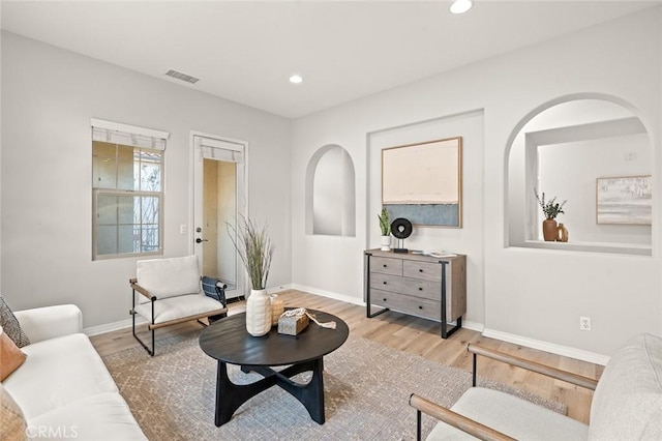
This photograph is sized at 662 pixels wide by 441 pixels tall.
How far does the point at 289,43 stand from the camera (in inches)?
120

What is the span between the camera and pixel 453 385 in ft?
7.68

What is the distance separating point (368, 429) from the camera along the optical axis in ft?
6.14

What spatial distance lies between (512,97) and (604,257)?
1700mm

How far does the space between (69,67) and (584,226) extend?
6.55 metres

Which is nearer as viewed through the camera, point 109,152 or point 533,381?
point 533,381

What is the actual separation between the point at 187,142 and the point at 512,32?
12.4ft

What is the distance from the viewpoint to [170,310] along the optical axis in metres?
2.93

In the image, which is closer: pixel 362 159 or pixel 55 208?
pixel 55 208

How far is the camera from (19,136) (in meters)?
2.91

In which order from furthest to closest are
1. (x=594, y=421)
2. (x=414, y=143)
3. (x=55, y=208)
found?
(x=414, y=143) > (x=55, y=208) > (x=594, y=421)

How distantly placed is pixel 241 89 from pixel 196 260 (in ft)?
7.46

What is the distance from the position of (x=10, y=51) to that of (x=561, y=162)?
259 inches

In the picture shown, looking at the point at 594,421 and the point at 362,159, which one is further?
the point at 362,159

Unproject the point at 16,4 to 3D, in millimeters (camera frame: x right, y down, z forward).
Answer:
(-2496, -1709, 2492)

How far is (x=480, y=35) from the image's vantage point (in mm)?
2900

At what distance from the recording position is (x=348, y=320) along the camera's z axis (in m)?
3.86

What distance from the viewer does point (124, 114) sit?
354 cm

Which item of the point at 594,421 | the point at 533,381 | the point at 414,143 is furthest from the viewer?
the point at 414,143

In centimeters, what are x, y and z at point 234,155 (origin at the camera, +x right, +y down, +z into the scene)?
(-142, -95, 461)

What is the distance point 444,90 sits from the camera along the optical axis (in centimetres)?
365

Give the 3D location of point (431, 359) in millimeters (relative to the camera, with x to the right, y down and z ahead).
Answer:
(890, 1228, 2775)

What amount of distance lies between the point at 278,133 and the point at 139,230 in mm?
2588
